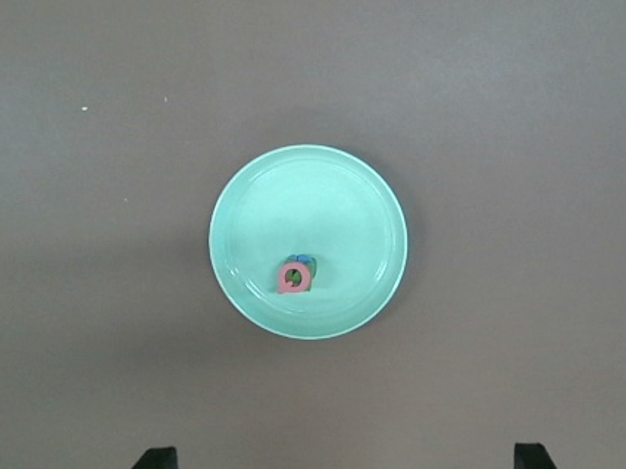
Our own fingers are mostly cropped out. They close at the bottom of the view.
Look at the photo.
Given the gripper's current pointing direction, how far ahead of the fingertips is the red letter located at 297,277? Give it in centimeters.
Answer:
Estimated 40.9 cm.
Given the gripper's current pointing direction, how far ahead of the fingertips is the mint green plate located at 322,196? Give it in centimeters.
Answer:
Estimated 42.7 cm.
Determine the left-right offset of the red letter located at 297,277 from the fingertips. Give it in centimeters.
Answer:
7.2 cm left or so.
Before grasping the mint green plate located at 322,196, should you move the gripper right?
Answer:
No.
